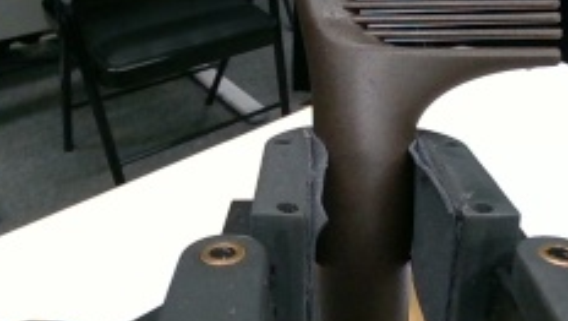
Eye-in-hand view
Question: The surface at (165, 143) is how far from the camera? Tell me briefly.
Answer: Roughly 59 in.

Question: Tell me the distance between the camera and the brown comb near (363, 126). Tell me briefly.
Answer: Roughly 4 in.

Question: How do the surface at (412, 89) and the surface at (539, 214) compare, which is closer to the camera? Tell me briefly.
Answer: I'd say the surface at (412, 89).

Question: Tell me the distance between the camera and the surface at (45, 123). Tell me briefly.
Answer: The camera is 63 in from the surface at (45, 123).

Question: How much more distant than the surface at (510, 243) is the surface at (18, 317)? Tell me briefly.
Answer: 8 in.

